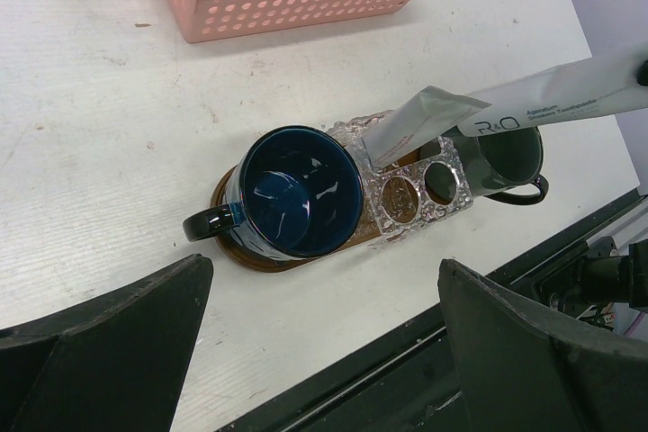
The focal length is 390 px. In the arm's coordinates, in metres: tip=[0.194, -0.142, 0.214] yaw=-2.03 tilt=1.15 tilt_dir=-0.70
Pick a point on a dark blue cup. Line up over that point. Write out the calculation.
Dark blue cup: at (289, 215)
Where the gripper would land: (217, 284)
Gap right in the image ~ 0.050 m
Gap up in the image ~ 0.061 m
Image right, in the arm's axes = (cos(yaw), sin(yaw)) = (cos(-2.03), sin(-2.03)) = (-0.443, -0.896)
Image up, in the arm's axes = (-sin(yaw), cos(yaw)) = (0.896, -0.443)
Move = gap right * image right + gap up * image up = 0.050 * (-0.443, -0.896) + 0.061 * (0.896, -0.443) = (0.033, -0.072) m
Goal = tip + move = (0.194, -0.142) + (0.033, -0.072) = (0.227, -0.214) m
Distance to move = sqrt(0.033**2 + (-0.072)**2) = 0.079 m
Lined up before moving (within 0.02 m)? 0.079 >= 0.02, so no
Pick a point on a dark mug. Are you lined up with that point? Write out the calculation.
Dark mug: at (501, 157)
Where the gripper would land: (217, 284)
Gap right in the image ~ 0.238 m
Gap up in the image ~ 0.124 m
Image right, in the arm's axes = (cos(yaw), sin(yaw)) = (cos(-2.03), sin(-2.03)) = (-0.443, -0.896)
Image up, in the arm's axes = (-sin(yaw), cos(yaw)) = (0.896, -0.443)
Move = gap right * image right + gap up * image up = 0.238 * (-0.443, -0.896) + 0.124 * (0.896, -0.443) = (0.006, -0.268) m
Goal = tip + move = (0.194, -0.142) + (0.006, -0.268) = (0.200, -0.410) m
Distance to move = sqrt(0.006**2 + (-0.268)**2) = 0.268 m
Lined up (within 0.02 m)? 0.268 >= 0.02, so no
